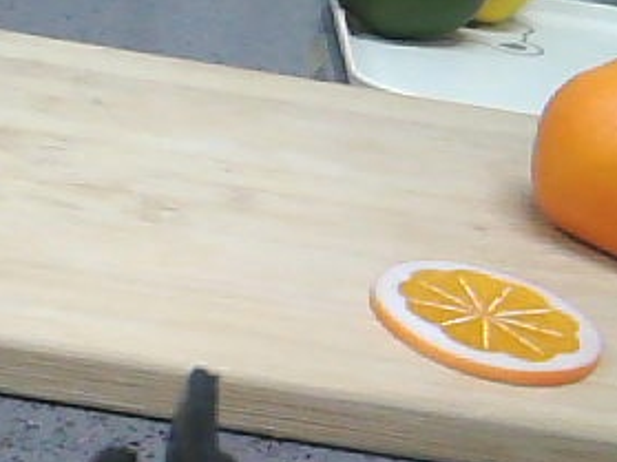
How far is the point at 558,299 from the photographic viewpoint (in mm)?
306

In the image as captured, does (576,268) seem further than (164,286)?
Yes

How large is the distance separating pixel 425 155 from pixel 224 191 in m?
0.095

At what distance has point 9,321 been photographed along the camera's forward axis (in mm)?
246

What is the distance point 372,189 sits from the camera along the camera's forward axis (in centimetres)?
36.5

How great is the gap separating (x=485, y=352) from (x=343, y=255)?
0.059 m

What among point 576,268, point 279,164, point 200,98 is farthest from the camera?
point 200,98

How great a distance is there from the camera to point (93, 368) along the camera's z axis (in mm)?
243

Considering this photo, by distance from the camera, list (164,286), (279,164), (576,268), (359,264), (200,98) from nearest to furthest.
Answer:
(164,286)
(359,264)
(576,268)
(279,164)
(200,98)

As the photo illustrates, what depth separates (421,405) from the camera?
251mm

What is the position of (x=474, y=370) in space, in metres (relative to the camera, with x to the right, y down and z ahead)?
(0.039, 0.033, 0.264)

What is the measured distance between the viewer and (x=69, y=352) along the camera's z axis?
0.793 feet

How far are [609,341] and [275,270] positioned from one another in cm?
8.9

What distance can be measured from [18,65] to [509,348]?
231 mm

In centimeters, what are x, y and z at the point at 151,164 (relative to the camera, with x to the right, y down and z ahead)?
(-5.0, -2.2, 34.8)

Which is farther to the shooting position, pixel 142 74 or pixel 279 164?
pixel 142 74

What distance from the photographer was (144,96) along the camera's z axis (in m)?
0.407

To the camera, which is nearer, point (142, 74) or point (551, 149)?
point (551, 149)

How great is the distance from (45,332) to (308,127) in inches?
7.34

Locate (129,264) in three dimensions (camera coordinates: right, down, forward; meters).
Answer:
(-0.047, 0.009, 0.283)

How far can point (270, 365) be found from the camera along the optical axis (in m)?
0.252

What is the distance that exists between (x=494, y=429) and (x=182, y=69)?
0.238 m

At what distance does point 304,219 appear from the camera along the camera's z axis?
12.98 inches
